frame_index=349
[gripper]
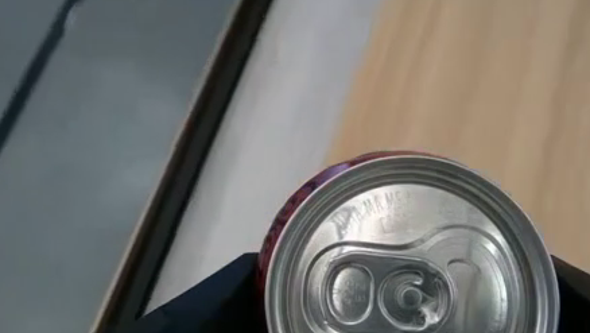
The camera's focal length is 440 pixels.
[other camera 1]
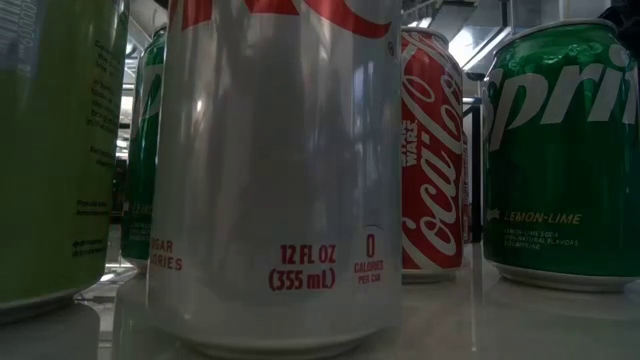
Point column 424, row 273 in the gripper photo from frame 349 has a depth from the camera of 0.079 m.
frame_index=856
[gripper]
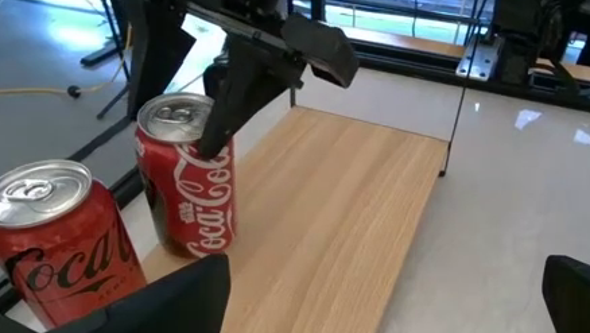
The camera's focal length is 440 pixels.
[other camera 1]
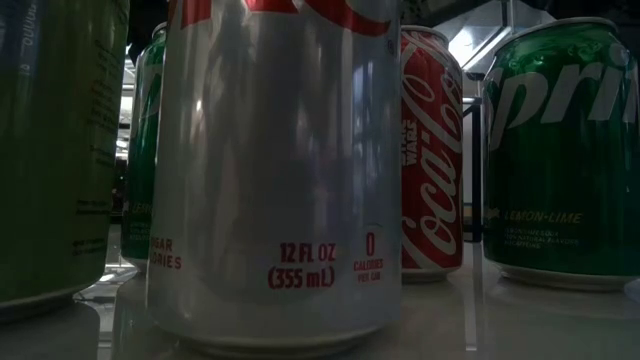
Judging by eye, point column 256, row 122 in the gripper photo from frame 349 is 0.357 m from the camera.
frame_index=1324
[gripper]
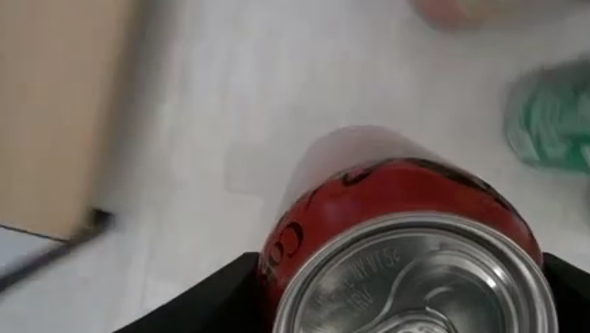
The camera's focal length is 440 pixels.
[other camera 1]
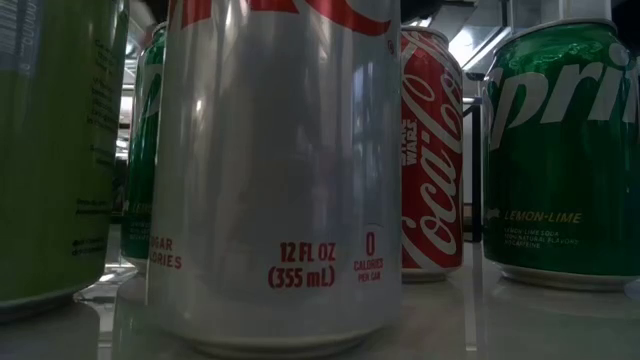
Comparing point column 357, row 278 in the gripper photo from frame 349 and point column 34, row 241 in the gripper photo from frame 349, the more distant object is point column 34, row 241 in the gripper photo from frame 349.
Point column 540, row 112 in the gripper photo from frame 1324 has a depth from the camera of 0.227 m.
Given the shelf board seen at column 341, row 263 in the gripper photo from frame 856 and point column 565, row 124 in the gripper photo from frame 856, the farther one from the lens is point column 565, row 124 in the gripper photo from frame 856.
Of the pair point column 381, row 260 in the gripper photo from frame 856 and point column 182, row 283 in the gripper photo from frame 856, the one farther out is point column 381, row 260 in the gripper photo from frame 856.
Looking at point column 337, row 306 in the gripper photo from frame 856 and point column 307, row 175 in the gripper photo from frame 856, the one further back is point column 307, row 175 in the gripper photo from frame 856.
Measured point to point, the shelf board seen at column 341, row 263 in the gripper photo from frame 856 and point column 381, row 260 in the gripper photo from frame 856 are 0.034 m apart.
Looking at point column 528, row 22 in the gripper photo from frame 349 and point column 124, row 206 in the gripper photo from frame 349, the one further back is point column 124, row 206 in the gripper photo from frame 349.
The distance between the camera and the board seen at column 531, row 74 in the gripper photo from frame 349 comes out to 0.269 m.
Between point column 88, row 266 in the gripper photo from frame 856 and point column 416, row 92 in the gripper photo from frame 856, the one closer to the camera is point column 88, row 266 in the gripper photo from frame 856.
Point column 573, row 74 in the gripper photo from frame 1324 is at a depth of 0.211 m.
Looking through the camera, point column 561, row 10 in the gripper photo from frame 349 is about 0.281 m away.
